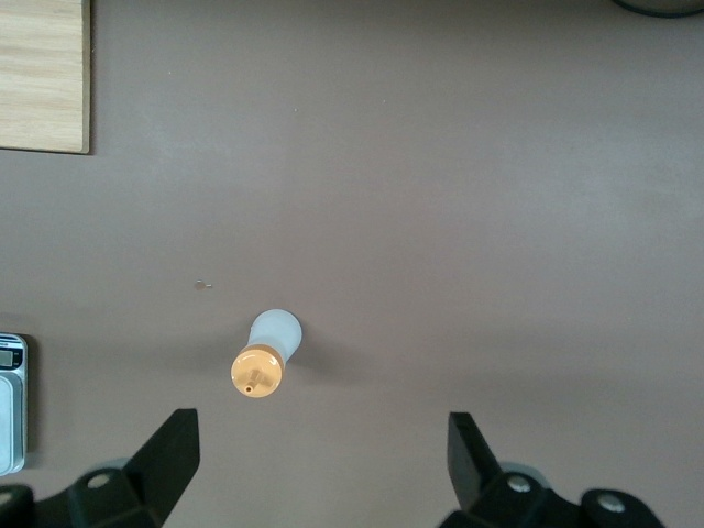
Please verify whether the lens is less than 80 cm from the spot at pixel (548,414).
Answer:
yes
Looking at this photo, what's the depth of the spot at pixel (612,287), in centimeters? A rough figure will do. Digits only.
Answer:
59
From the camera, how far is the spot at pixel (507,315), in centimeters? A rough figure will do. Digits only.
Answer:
60
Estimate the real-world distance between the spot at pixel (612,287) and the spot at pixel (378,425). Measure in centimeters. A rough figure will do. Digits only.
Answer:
38
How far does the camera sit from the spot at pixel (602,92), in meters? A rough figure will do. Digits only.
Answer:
0.57
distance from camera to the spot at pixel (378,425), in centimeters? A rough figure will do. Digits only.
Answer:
62
